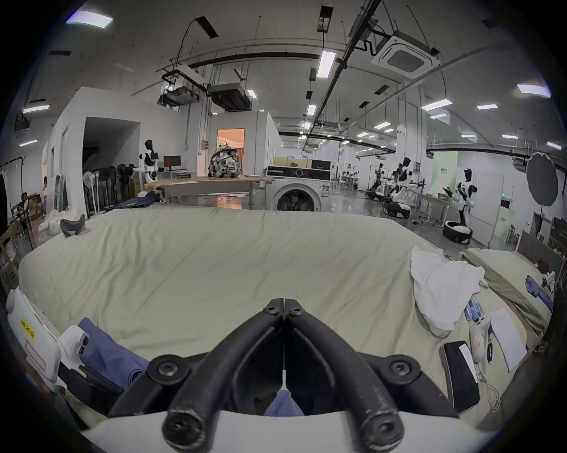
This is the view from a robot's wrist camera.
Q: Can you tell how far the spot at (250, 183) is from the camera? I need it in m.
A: 1.41
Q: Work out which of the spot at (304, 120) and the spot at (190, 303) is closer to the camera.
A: spot at (190, 303)
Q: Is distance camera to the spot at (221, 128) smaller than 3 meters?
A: nope
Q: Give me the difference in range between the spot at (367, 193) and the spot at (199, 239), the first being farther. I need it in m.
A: 5.60
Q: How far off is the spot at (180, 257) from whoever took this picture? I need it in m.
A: 0.43
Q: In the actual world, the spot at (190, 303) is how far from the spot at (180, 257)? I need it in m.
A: 0.20
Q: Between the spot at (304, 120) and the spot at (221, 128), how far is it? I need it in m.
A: 3.87
